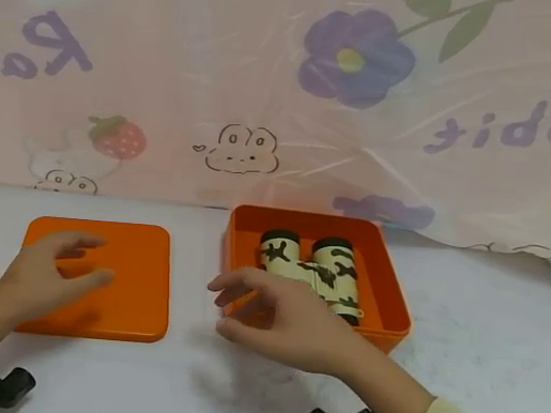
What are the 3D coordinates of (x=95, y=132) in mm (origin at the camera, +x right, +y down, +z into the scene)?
(-213, -100, 575)

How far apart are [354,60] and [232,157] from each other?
190 millimetres

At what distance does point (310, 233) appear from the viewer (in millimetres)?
664

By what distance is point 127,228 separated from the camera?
61.4 centimetres

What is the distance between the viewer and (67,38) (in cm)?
46.7

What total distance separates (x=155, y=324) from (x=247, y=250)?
165 mm

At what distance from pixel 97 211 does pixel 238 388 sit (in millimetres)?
322

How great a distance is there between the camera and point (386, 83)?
1.747 ft

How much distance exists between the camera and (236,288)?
1.565 ft

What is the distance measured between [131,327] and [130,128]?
25.6 centimetres

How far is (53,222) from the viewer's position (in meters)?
0.60

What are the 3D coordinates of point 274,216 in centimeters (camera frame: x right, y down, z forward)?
(-0.3, 1.4, 65.9)

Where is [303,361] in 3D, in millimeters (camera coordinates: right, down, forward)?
(20, 133, 407)

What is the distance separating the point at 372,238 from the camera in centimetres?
66.1

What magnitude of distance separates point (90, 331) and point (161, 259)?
13.0cm

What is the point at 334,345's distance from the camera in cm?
40.3

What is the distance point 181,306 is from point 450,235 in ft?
1.22

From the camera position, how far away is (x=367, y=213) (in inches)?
28.44
